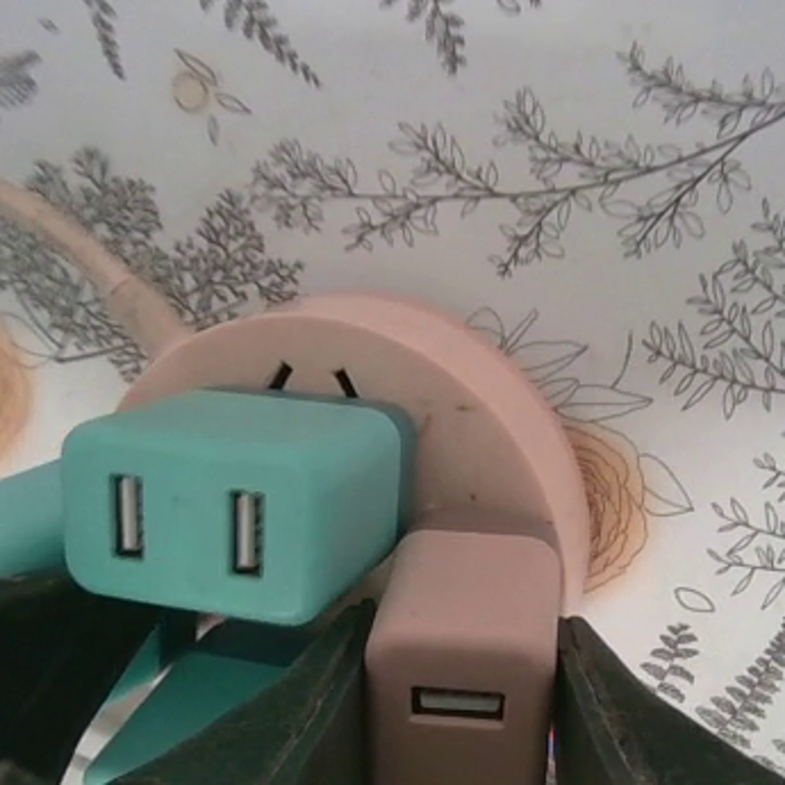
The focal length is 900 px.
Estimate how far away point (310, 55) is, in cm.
18.0
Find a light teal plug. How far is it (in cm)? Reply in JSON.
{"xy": [237, 658], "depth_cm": 15.7}
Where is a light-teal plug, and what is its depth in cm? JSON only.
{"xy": [228, 503], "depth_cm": 12.1}
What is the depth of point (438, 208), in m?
0.184
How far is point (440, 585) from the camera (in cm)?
13.0
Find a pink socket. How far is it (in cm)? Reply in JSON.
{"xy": [497, 451], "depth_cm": 15.7}
